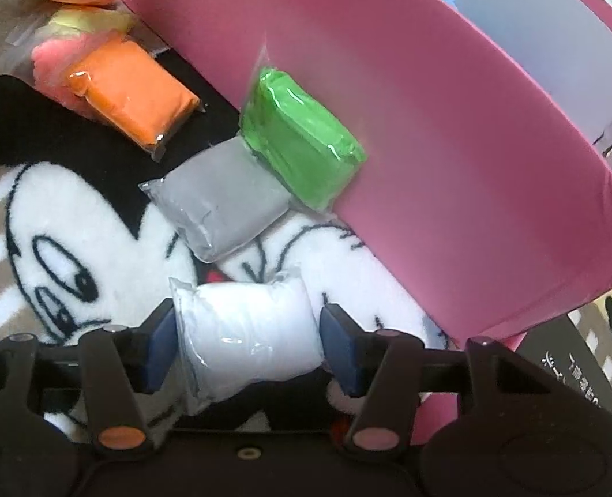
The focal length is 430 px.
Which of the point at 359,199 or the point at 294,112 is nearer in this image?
the point at 294,112

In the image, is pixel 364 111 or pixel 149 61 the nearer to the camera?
pixel 364 111

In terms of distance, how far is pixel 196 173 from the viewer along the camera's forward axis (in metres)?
0.16

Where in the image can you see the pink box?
(421, 119)

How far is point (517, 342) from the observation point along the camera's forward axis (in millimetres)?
154

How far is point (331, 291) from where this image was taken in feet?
0.57

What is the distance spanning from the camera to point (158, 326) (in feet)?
0.34

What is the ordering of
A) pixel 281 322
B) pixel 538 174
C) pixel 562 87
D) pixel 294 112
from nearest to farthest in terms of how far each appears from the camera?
pixel 538 174, pixel 281 322, pixel 294 112, pixel 562 87

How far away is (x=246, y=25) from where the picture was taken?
0.15m

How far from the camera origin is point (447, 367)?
8.8cm

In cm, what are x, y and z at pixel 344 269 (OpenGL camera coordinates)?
(1.6, -0.9, -18.0)

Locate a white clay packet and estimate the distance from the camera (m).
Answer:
[248,338], 0.124 m

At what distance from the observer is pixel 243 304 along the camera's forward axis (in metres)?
0.13

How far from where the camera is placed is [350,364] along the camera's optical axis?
0.10 meters

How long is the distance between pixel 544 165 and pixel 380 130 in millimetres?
58

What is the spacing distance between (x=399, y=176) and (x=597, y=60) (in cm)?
20.4

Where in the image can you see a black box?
[582,390]

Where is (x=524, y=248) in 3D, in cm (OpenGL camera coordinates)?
(7.1, -0.1, -12.6)

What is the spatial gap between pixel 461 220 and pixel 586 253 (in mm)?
45

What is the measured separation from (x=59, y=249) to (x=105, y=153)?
0.05m
